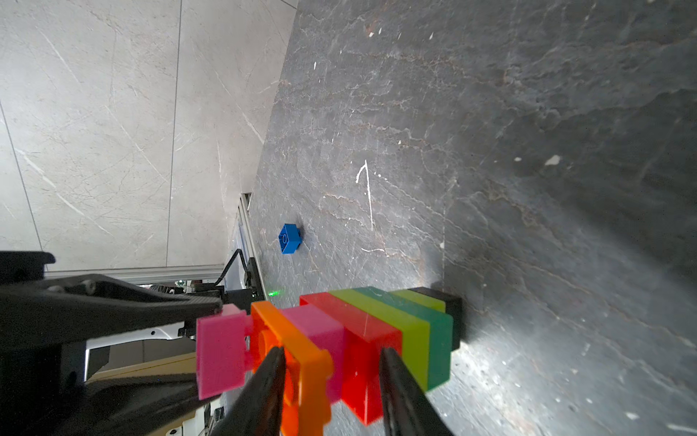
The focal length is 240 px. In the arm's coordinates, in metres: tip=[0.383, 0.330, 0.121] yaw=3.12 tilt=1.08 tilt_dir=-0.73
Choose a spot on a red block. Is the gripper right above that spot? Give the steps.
Red block: pixel (376, 331)
Spot straight below the gripper: (338, 358)
Error right in the picture ≈ -0.007 m, after correcting for the viewing angle (in raw pixels, the point is right of the landing spot)
Error up in the picture ≈ 0.003 m
Picture right, in the arm's axes = (cos(yaw), sin(yaw)) = (cos(3.12), sin(3.12)) = (-1.000, 0.022)
Picture up, in the arm's axes = (-sin(yaw), cos(yaw)) = (-0.022, -1.000)
Move = error right × picture right + error up × picture up = -0.007 × (-1.000, 0.022) + 0.003 × (-0.022, -1.000) = (0.007, -0.003) m
Goal = tip + move = (0.383, 0.330) + (0.007, -0.003) = (0.390, 0.327) m
Distance to move = √(0.007² + (-0.003)²) = 0.008 m
Lined up (within 0.02 m)? 0.008 < 0.02, so yes
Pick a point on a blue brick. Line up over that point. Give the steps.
Blue brick: pixel (289, 238)
Spot straight below the gripper: (338, 358)
Error right in the picture ≈ -0.252 m
Error up in the picture ≈ 0.061 m
Picture right, in the arm's axes = (cos(yaw), sin(yaw)) = (cos(3.12), sin(3.12)) = (-1.000, 0.022)
Picture up, in the arm's axes = (-sin(yaw), cos(yaw)) = (-0.022, -1.000)
Move = error right × picture right + error up × picture up = -0.252 × (-1.000, 0.022) + 0.061 × (-0.022, -1.000) = (0.251, -0.067) m
Goal = tip + move = (0.383, 0.330) + (0.251, -0.067) = (0.634, 0.263) m
Distance to move = √(0.251² + (-0.067)²) = 0.260 m
Lined up before moving (within 0.02 m)? 0.260 ≥ 0.02, so no
